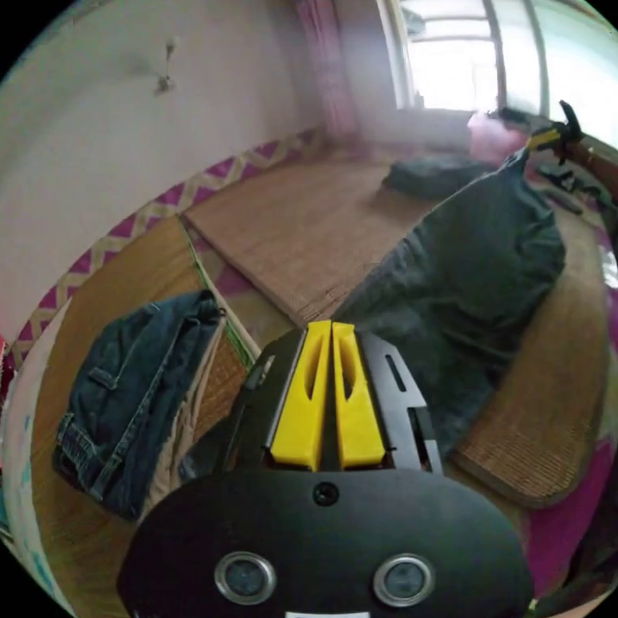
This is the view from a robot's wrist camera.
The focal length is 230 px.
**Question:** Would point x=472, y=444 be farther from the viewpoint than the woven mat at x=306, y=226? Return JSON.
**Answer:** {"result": false}

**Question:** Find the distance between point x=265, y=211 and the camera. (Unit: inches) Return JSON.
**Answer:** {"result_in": 38.8}

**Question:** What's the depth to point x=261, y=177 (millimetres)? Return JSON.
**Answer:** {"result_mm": 1589}

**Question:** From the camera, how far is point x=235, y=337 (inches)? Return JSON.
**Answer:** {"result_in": 17.9}

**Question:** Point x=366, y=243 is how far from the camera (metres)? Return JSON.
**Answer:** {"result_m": 0.600}

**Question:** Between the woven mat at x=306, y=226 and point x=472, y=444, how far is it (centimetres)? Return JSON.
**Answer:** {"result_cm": 75.1}

